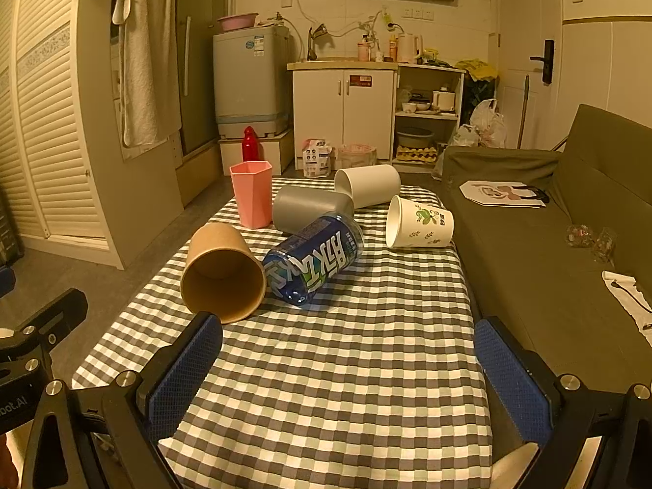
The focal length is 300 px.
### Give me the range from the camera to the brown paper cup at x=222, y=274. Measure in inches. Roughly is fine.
Roughly 13 inches.

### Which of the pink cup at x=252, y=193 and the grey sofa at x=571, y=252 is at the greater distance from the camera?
Farther: the grey sofa

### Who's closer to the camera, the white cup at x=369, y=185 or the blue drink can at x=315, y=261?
The blue drink can, it seems.

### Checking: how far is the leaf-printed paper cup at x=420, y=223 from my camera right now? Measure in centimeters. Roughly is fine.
The leaf-printed paper cup at x=420, y=223 sits about 38 centimeters away.

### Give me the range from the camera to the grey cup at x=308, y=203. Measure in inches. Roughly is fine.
It's 16 inches away.

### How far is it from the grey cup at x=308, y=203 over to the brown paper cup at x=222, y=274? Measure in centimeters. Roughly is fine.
Approximately 15 centimeters.

